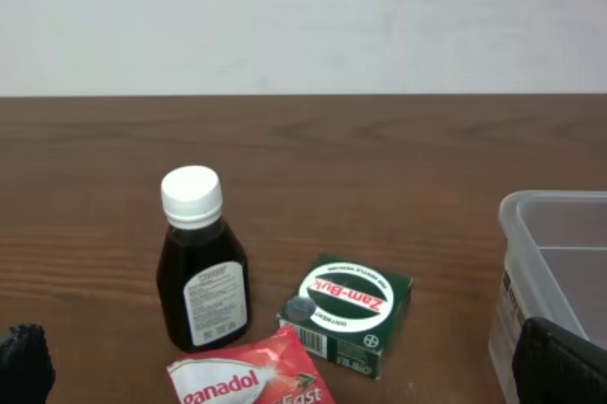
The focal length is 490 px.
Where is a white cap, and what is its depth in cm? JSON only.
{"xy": [192, 184], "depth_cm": 24.8}
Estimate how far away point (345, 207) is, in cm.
41.2
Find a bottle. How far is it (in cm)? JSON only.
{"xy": [201, 272], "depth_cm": 25.8}
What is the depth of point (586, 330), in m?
0.293
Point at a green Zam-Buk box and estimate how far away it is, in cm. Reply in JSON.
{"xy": [345, 309], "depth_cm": 28.2}
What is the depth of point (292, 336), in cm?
26.0
